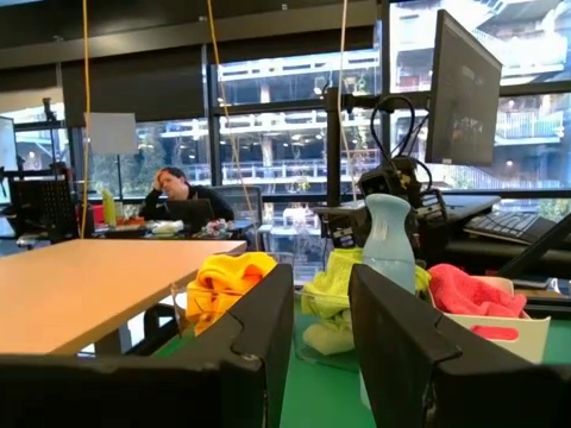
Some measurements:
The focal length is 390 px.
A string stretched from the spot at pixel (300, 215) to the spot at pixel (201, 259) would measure eight feet.
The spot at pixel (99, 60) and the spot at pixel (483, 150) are twelve feet apart.
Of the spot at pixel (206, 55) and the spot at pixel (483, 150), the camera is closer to the spot at pixel (483, 150).
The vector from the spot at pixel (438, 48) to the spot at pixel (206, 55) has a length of ten feet.
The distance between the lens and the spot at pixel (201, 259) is four feet.
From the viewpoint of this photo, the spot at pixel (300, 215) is twelve feet away.
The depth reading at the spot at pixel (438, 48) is three feet.
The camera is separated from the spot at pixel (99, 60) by twelve feet.
